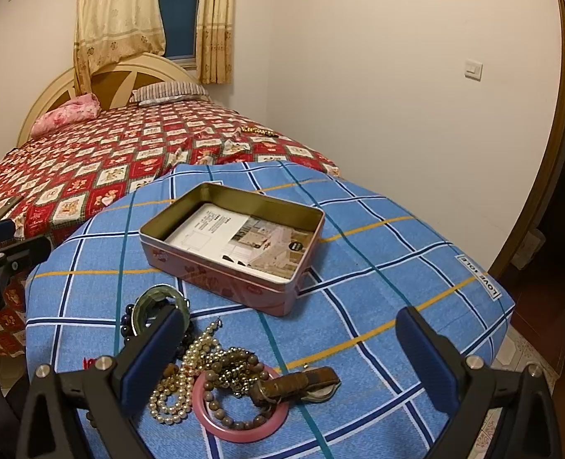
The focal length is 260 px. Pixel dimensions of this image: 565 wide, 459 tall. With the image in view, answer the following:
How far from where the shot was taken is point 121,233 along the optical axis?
1.092 ft

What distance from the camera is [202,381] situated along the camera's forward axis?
176 millimetres

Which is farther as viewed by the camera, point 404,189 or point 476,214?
point 404,189

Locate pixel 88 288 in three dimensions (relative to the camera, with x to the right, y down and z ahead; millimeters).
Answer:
(-237, 70, 238)

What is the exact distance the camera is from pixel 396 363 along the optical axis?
0.648 ft

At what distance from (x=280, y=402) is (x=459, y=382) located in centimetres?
15.4

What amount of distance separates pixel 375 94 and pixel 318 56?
661mm

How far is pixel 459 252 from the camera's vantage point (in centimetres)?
33.8

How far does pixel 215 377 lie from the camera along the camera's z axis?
0.547ft

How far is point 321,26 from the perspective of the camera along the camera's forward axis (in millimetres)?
1466

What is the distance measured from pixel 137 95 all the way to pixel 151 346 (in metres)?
2.230

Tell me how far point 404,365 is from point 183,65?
256.3 cm

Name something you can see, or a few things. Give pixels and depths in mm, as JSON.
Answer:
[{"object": "open pink tin", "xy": [233, 243], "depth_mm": 341}, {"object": "blue plaid cushion", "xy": [378, 243], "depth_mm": 351}]

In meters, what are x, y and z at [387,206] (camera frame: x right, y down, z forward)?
(0.191, -0.043, 0.438)

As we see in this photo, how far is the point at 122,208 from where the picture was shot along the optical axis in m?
0.382

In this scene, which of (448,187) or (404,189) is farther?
(404,189)

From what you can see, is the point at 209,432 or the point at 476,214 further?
the point at 476,214

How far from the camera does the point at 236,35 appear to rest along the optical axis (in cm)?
190.8
